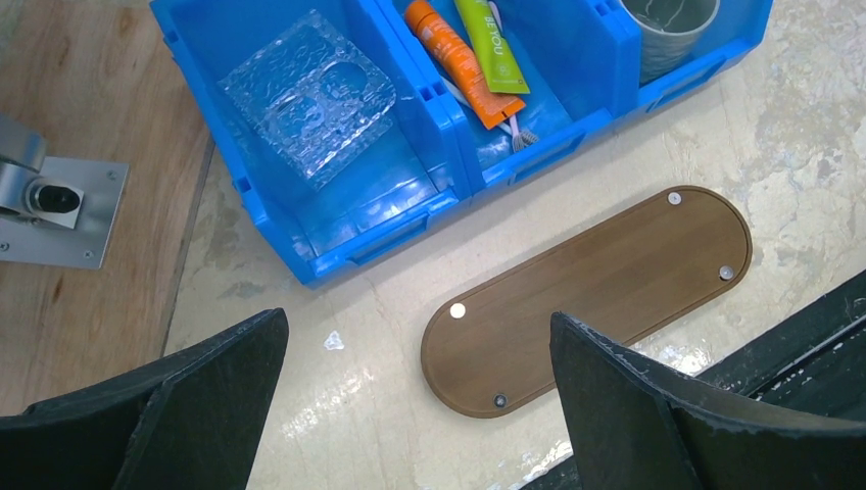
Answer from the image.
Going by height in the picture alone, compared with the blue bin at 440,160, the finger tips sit lower.
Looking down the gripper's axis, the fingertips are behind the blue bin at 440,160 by 20.0 cm.
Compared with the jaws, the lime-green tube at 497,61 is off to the right.
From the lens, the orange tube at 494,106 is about 41.2 cm away.
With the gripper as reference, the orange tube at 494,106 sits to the right.
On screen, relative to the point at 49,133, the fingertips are lower.
